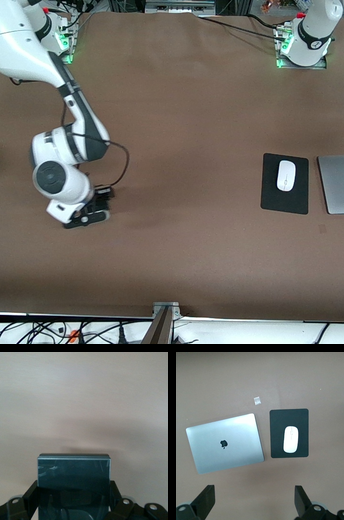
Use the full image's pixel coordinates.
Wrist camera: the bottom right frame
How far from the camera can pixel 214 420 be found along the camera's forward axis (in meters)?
0.587

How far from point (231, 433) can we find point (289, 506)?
0.421 meters

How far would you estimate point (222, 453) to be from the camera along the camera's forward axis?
0.589 meters

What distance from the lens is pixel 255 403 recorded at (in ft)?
1.868

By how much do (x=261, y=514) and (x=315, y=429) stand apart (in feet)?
1.506

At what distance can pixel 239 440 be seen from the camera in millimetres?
577

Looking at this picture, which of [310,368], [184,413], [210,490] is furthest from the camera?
[184,413]

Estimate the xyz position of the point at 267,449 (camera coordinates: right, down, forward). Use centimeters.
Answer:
(3.2, 5.7, 58.8)

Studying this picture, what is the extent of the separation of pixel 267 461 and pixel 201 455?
28.8 cm

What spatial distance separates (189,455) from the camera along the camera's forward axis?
2.008 feet

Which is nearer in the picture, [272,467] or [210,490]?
[210,490]

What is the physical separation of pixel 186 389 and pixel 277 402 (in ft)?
1.277

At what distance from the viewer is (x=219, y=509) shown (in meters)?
0.633

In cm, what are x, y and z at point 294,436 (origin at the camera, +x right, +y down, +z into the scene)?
(14.6, 0.2, 57.1)

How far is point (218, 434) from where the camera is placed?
0.580 m

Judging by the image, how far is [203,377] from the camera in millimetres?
570

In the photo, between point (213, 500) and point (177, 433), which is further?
point (177, 433)
